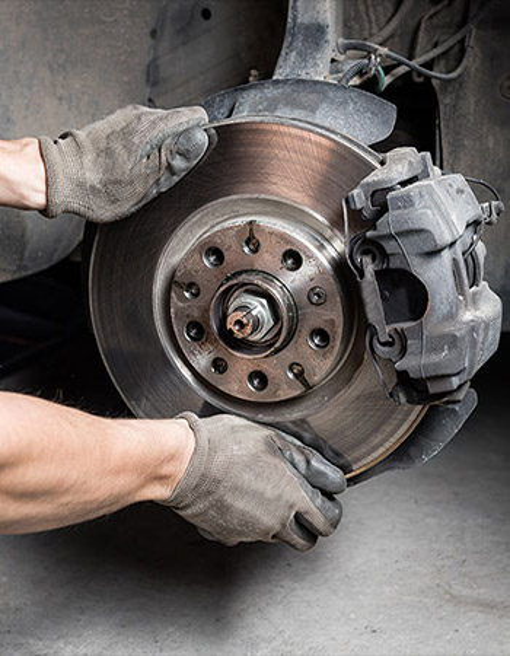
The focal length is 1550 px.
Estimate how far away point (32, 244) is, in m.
1.524
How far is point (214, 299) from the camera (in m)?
1.314
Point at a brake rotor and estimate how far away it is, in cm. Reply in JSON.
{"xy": [249, 295], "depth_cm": 129.7}
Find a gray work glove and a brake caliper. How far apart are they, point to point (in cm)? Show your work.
Gray work glove: at (257, 486), depth ≈ 129.9 cm
Brake caliper: at (423, 279), depth ≈ 119.3 cm
Difference in the image plane ≈ 21.2 cm
Depth difference = 129.9 - 119.3 = 10.6 cm
Total distance = √(difference in the image plane² + depth difference²) = √(21.2² + 10.6²) = 23.7 cm
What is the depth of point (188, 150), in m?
1.300
